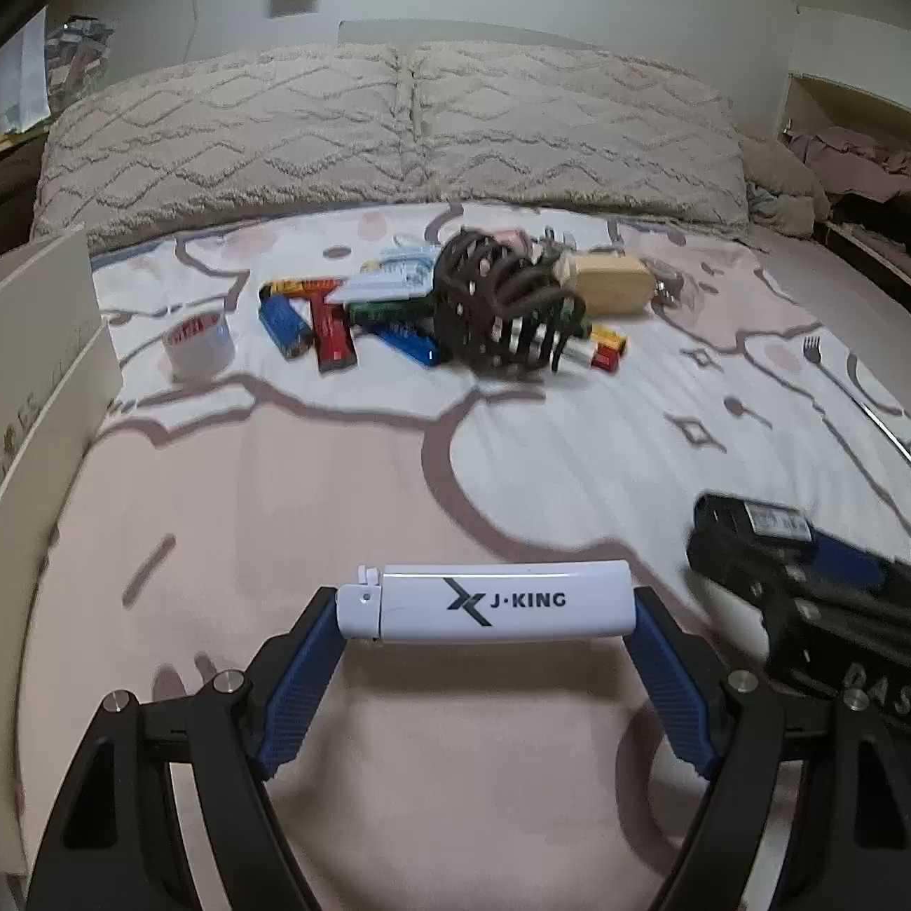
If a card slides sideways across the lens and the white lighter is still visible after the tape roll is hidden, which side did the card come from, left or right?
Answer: left
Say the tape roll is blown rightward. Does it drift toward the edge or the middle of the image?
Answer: the middle
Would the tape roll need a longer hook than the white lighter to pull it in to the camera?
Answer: yes
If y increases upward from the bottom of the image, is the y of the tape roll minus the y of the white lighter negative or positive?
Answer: positive
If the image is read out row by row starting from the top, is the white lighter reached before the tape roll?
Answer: no
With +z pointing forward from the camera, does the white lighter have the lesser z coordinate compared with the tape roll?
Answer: yes
